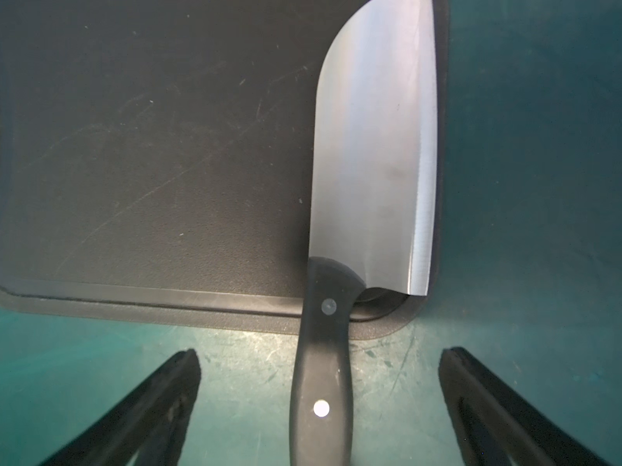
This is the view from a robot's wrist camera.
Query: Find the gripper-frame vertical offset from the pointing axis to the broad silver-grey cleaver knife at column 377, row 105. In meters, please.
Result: Up 0.078 m.
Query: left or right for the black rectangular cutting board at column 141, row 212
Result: Left.
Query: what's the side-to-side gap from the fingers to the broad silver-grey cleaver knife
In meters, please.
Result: Right 0.031 m.
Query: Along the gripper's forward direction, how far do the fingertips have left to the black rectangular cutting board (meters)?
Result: 0.087 m.
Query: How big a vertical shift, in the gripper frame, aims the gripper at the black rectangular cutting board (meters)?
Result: Up 0.021 m.
